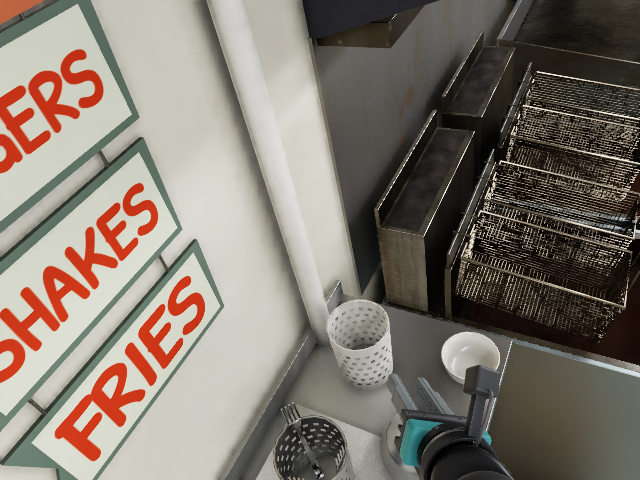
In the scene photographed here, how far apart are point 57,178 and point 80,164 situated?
0.089 ft

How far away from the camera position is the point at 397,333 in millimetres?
1027

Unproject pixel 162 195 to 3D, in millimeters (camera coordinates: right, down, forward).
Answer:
(-182, -51, 596)

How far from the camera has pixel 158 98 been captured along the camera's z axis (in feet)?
1.87

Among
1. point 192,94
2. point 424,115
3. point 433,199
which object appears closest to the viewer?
point 192,94

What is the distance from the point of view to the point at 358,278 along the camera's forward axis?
1.20 m

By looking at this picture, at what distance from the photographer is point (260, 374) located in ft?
2.95

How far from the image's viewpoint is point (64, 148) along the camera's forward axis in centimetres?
47.3

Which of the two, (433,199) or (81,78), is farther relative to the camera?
(433,199)

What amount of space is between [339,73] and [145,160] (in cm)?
46.8

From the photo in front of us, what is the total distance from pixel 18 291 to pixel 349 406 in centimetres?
62.7

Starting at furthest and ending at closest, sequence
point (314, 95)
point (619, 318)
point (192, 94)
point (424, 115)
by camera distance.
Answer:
point (424, 115) → point (619, 318) → point (314, 95) → point (192, 94)

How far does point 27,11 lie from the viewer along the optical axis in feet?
1.40

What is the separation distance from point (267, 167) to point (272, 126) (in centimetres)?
6.3

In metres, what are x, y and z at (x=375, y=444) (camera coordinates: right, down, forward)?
(0.094, 0.346, 0.871)

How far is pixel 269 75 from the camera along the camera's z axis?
0.75 metres

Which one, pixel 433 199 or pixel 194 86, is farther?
pixel 433 199

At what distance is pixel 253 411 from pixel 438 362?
13.83 inches

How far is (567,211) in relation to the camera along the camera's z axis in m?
1.36

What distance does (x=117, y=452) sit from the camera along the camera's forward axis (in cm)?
62.5

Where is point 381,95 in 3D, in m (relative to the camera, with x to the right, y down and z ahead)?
(0.132, -0.310, 1.105)

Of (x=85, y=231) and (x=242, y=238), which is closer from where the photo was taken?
(x=85, y=231)

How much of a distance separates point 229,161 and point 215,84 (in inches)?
4.13
